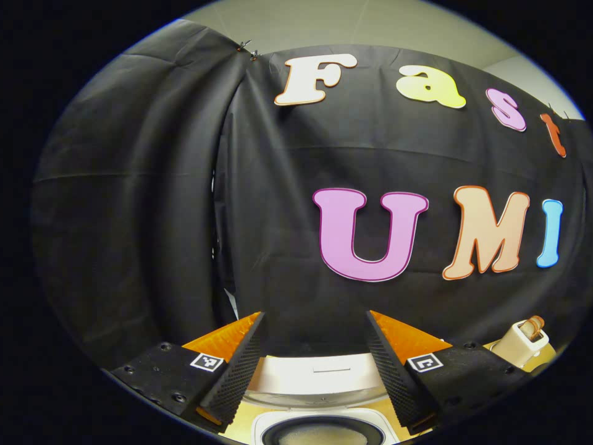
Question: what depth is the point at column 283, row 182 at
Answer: 542 millimeters

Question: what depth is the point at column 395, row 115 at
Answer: 416 millimeters

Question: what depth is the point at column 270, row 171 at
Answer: 545 millimeters

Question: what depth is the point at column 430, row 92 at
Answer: 354 millimeters

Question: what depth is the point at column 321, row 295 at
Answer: 526 millimeters

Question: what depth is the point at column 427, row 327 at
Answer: 441 millimeters

